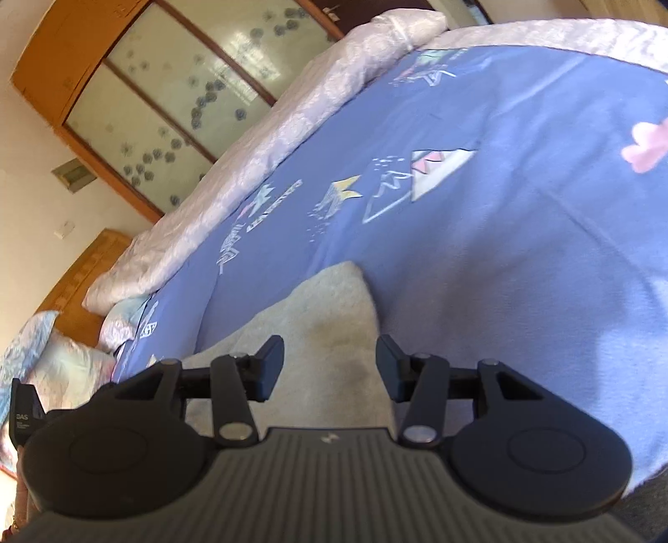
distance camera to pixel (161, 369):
7.8 centimetres
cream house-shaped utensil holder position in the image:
Cream house-shaped utensil holder not found
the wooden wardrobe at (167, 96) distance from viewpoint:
166.4 centimetres
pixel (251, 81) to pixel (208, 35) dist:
49.7 centimetres
